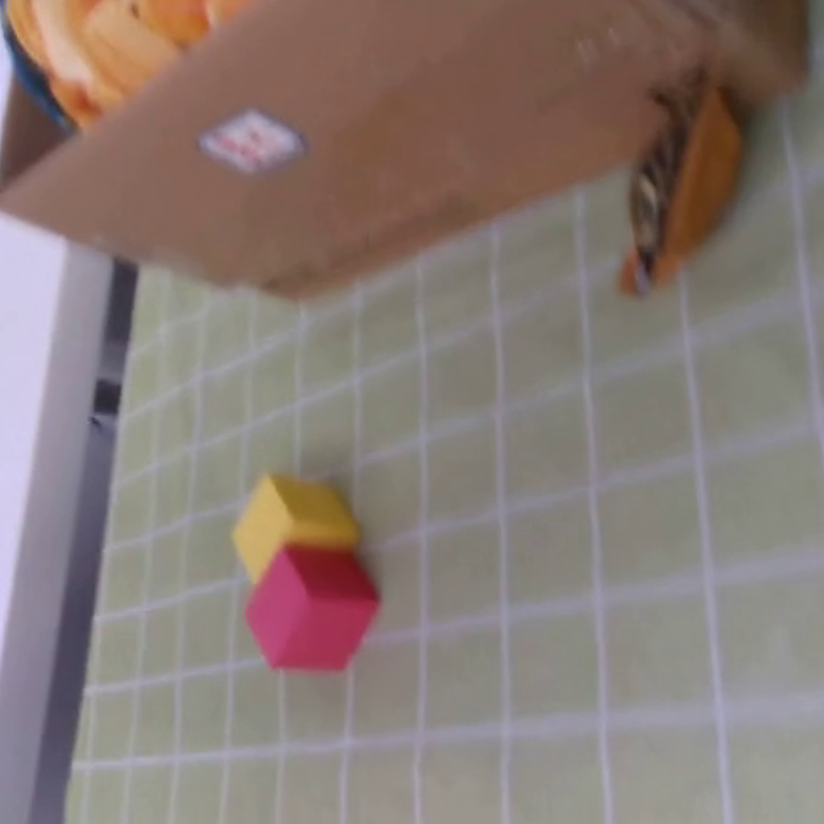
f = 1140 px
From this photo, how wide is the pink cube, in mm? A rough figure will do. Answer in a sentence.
To grasp the pink cube, the gripper must open about 52 millimetres.
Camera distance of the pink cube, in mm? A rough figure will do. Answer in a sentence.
The pink cube has a depth from the camera of 459 millimetres.
